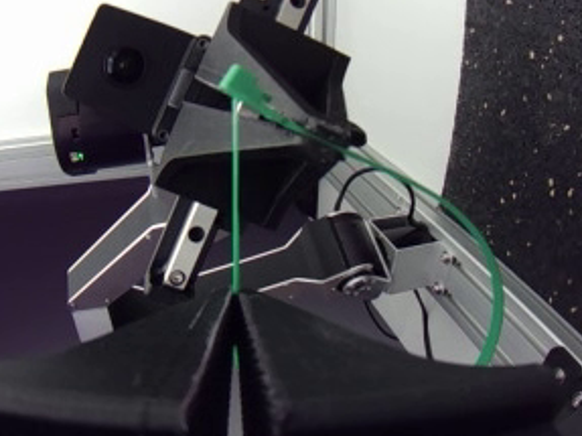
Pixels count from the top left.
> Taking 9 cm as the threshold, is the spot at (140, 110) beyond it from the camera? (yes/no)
yes
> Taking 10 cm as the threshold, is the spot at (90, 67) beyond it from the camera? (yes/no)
yes
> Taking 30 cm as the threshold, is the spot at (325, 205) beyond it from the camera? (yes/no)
yes
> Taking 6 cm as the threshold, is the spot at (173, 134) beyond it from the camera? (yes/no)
yes
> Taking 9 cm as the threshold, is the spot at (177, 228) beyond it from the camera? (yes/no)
yes
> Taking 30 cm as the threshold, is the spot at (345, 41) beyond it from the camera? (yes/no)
yes
